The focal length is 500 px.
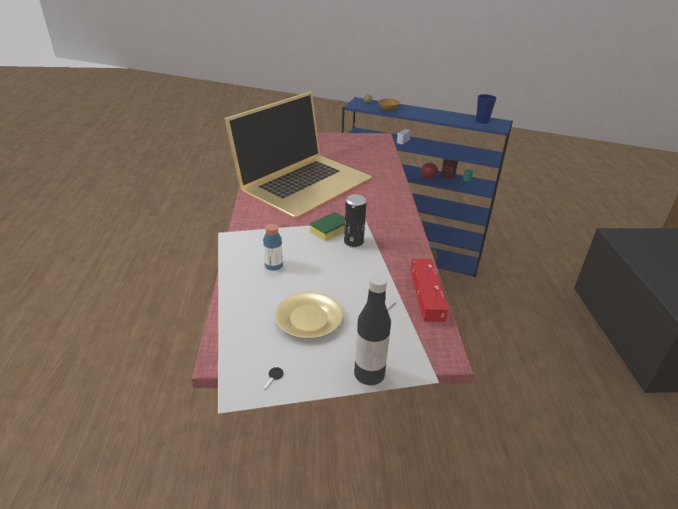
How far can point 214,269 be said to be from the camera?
2.451 m

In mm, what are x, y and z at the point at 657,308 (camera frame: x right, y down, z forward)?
(1154, 195, 1823)

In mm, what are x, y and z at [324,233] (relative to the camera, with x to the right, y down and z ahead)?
(-40, -55, 1338)

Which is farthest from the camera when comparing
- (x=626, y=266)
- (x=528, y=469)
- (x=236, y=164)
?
(x=626, y=266)

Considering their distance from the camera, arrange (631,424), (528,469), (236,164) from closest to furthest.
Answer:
(236,164)
(528,469)
(631,424)

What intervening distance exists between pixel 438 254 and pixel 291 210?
1.317m

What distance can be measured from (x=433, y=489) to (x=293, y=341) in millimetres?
852

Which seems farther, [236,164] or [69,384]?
[69,384]

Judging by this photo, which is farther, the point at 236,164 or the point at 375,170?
the point at 375,170

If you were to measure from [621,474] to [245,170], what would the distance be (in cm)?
154.3

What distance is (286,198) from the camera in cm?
151.2

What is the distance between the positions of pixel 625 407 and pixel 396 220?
1172 millimetres

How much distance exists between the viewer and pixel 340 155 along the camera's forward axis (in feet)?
5.914

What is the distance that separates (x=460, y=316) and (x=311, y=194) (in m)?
1.032

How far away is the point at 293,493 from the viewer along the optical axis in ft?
5.054

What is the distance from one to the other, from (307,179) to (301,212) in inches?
8.25

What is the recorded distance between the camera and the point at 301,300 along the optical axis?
113.2 centimetres

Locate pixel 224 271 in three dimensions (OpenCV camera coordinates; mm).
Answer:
(-281, 40, 1229)

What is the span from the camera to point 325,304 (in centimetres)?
112.3

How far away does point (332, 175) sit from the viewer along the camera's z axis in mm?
1647

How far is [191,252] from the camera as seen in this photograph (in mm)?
2562

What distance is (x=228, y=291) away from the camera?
1166mm
